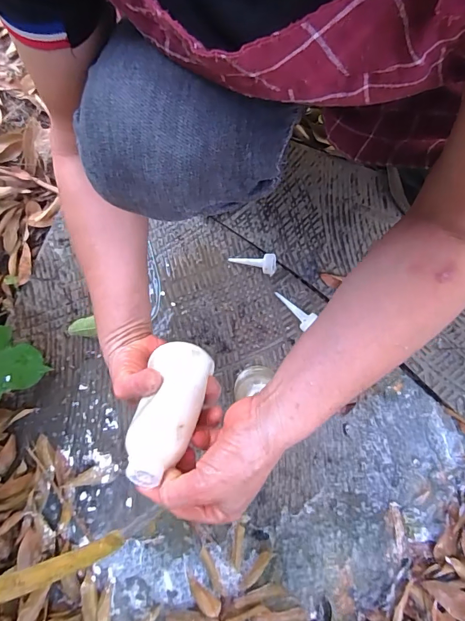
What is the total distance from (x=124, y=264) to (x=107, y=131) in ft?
0.610

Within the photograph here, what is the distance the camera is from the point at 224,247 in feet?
1.937

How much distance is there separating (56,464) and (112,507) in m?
0.095

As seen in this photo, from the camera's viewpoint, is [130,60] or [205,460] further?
[205,460]

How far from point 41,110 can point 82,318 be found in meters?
0.340

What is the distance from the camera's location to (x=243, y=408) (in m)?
0.313

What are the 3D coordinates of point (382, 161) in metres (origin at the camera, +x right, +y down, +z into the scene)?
(0.139, -0.140, 0.340)

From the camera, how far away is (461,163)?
21.0 cm

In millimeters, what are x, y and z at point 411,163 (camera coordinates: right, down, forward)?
(154, -128, 314)

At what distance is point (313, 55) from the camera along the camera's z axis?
0.156 meters

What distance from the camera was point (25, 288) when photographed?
0.595 meters

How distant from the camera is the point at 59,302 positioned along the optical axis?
59.6cm

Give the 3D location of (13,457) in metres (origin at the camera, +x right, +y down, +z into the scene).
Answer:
(-0.299, 0.194, 0.587)

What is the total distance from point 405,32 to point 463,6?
2.5cm

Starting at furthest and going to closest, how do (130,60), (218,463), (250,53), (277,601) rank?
(277,601) > (218,463) > (130,60) > (250,53)

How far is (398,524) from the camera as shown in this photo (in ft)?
1.828

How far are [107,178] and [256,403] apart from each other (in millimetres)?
193

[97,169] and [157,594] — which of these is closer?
[97,169]

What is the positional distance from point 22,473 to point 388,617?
0.520 metres

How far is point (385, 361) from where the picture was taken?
0.278m

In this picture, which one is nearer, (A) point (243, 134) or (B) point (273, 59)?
(B) point (273, 59)

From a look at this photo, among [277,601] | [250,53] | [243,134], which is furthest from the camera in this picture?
[277,601]

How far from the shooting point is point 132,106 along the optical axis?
0.207 m
